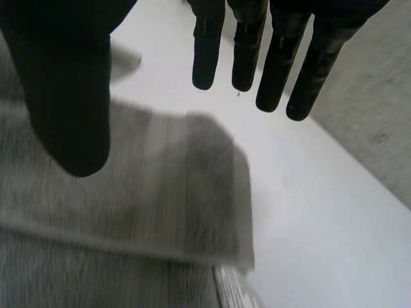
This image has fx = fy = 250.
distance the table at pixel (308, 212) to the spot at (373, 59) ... 16.7 inches
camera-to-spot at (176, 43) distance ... 21.3 inches
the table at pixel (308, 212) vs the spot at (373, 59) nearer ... the table at pixel (308, 212)
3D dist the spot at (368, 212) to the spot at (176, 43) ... 19.4 inches
